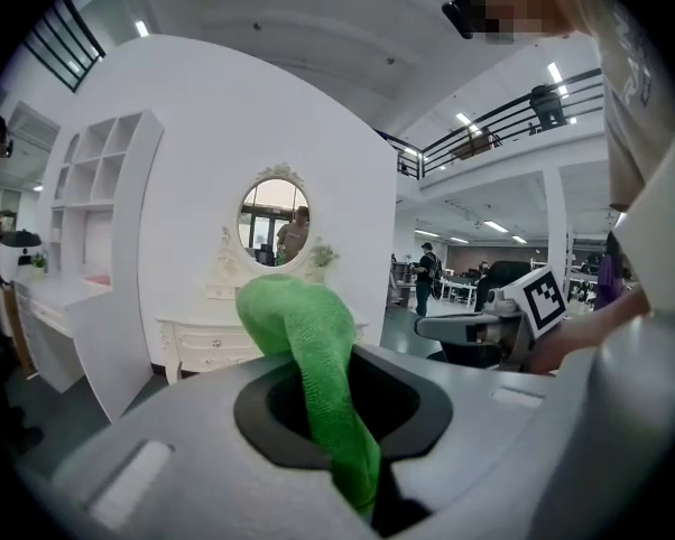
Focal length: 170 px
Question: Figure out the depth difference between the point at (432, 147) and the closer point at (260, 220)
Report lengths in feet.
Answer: 6.8 feet

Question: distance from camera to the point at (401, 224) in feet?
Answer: 14.7 feet

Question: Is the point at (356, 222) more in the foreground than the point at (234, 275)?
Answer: No

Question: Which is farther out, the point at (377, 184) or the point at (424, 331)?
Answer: The point at (377, 184)

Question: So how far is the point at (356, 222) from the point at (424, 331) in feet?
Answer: 3.7 feet

